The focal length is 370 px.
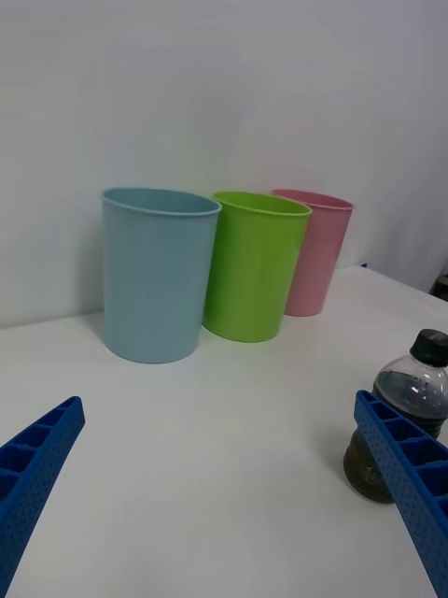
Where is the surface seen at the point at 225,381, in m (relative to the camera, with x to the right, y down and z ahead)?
(0.004, 0.107, 0.486)

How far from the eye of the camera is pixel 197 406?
0.435 meters

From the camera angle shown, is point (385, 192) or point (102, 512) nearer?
point (102, 512)

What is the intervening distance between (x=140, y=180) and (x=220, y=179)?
0.487ft

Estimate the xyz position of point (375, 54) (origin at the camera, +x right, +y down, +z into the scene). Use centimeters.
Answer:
(30.3, -48.7, 71.8)

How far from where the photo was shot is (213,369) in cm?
50.7

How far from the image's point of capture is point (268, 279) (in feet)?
1.773

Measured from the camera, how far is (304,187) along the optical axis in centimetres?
75.3

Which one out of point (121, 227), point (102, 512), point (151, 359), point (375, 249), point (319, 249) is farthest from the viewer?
point (375, 249)

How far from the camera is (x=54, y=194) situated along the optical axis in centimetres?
49.1

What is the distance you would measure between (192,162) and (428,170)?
0.784m

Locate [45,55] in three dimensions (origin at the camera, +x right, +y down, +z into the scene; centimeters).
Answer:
(-20.6, -28.5, 42.2)

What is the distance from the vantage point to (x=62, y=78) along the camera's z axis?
44.0 centimetres

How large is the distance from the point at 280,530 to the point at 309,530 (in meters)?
0.026

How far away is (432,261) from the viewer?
53.61 inches

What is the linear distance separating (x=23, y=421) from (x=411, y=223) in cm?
113.4

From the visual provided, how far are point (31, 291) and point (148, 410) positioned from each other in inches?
10.30

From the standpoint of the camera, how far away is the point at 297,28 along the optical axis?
1.942ft

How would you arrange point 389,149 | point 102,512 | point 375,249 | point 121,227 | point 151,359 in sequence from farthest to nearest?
point 375,249, point 389,149, point 151,359, point 121,227, point 102,512

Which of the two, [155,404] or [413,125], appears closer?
[155,404]

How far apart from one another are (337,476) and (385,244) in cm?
85.6

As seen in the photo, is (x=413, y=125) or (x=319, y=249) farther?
(x=413, y=125)

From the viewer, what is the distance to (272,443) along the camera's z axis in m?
0.400
